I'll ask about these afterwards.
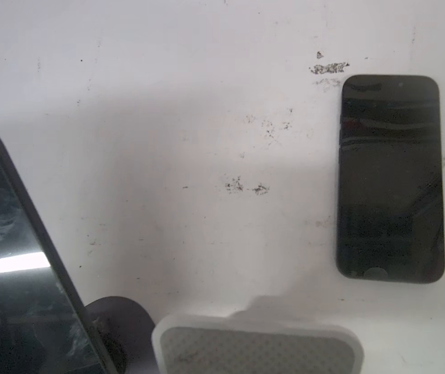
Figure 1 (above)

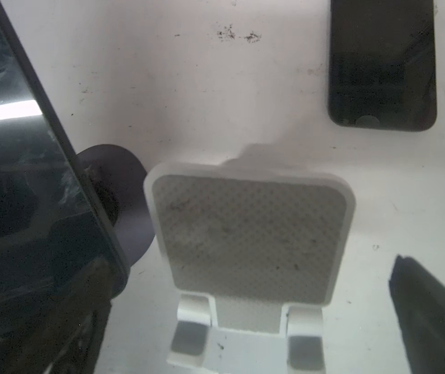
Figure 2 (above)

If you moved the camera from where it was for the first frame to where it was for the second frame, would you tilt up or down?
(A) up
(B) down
B

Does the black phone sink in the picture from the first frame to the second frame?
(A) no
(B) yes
A

